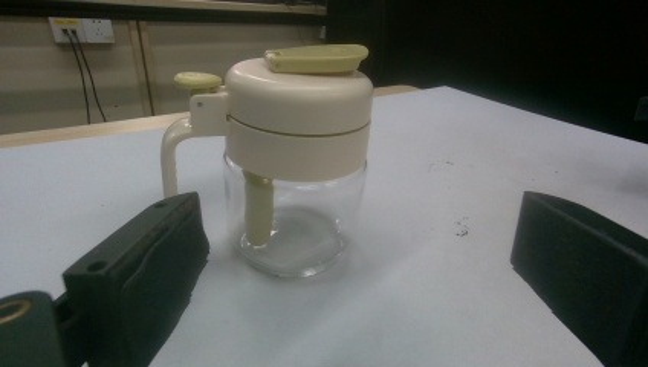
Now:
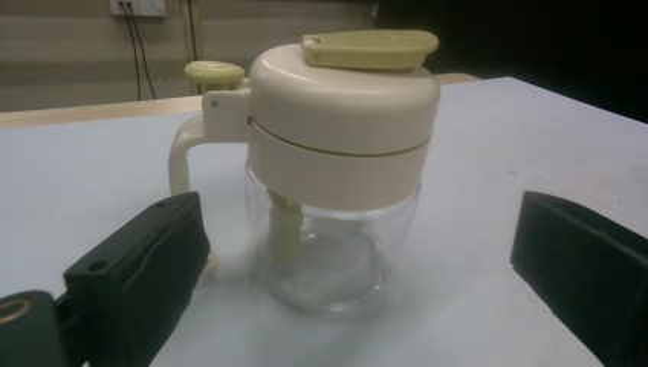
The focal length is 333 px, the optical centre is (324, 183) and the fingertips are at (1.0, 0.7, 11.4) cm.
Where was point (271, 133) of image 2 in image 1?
[246, 124]
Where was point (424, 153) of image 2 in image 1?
[366, 135]
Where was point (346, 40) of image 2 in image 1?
[299, 53]
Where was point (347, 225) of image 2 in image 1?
[311, 198]
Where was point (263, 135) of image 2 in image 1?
[240, 127]
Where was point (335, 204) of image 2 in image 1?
[300, 176]
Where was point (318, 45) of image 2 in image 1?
[278, 56]
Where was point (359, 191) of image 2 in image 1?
[318, 165]
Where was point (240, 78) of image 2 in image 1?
[218, 85]
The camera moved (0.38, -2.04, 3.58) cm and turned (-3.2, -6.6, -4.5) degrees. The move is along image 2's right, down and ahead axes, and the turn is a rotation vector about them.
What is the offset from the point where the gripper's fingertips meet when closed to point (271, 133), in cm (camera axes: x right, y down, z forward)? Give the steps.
Same point in image 1: (246, 124)
Lens distortion: small
Without the rotation = (246, 124) rotated by (3.2, 6.6, 4.5) degrees = (290, 102)
Shift in y = 102 - 133 = -31 px
Pixels from centre = 102 - 183 = -81 px
Depth = (focal length * move down - pixels from centre * move ahead) / shift = (333 * (-2.04) - (-81) * 3.58) / (-31) = (-679.32 - (-289.98)) / (-31) = -389.34 / (-31) = 12.6 cm
Right of the camera = (x - centre x) * depth / focal length = (271 - 324) * 12.6 / 333 = -2.0 cm
Down from the camera = (y - centre y) * depth / focal length = (133 - 183) * 12.6 / 333 = -1.9 cm
Offset = (right, down, depth) - fingertips = (-2.0, -1.9, 12.6) - (1.0, 0.7, 11.4) = (-3.0, -2.6, 1.2) cm
If I closed now, would that point be between the fingertips? no
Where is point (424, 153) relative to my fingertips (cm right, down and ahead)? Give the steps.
Same point in image 1: (366, 135)
Lens distortion: small
Without the rotation = (366, 135) rotated by (3.2, 6.6, 4.5) degrees = (411, 120)
Shift in y = 120 - 153 = -33 px
Pixels from centre = 120 - 183 = -63 px
Depth = (focal length * move down - pixels from centre * move ahead) / shift = (333 * (-2.04) - (-63) * 3.58) / (-33) = (-679.32 - (-225.54)) / (-33) = -453.78 / (-33) = 13.8 cm
Right of the camera = (x - centre x) * depth / focal length = (424 - 324) * 13.8 / 333 = 4.1 cm
Down from the camera = (y - centre y) * depth / focal length = (153 - 183) * 13.8 / 333 = -1.2 cm
Offset = (right, down, depth) - fingertips = (4.1, -1.2, 13.8) - (1.0, 0.7, 11.4) = (3.1, -1.9, 2.4) cm
If I closed now, would that point be between the fingertips? no
